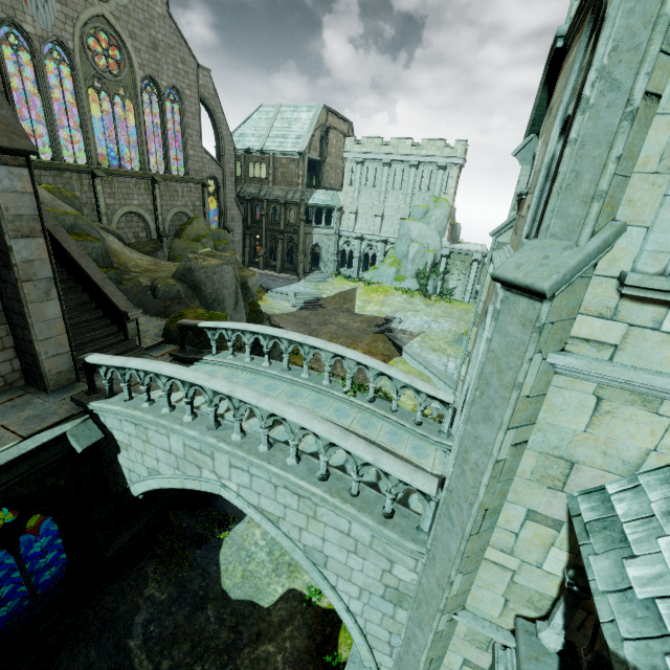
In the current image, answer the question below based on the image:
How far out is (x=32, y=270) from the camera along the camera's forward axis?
8.23 meters

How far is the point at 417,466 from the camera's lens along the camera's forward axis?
7887 mm

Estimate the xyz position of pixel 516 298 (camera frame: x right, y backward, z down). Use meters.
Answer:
(1.95, -3.59, -0.39)

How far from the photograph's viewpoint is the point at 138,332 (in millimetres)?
11836

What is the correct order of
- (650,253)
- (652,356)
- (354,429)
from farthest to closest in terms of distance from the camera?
(354,429)
(652,356)
(650,253)

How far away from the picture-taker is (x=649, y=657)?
2572 millimetres

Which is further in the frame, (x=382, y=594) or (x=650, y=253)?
(x=382, y=594)

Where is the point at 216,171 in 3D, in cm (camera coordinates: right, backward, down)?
(-1219, -3438, -1681)

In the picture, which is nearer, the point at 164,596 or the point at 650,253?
the point at 650,253

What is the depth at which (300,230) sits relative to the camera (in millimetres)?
41844

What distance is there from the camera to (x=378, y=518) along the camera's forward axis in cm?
605

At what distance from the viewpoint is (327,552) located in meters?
6.89

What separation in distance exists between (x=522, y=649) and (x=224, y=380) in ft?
21.0

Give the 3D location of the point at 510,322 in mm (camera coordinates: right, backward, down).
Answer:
(1929, -3686, -132)

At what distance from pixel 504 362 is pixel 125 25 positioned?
112 ft

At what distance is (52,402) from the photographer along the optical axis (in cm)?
895

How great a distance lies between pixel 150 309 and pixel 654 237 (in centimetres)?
1615

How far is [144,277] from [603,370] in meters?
18.6

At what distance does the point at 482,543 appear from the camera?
4891 millimetres

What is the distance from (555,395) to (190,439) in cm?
691

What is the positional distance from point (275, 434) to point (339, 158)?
165 feet

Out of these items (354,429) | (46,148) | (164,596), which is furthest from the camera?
(46,148)

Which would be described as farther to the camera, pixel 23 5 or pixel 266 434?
pixel 23 5
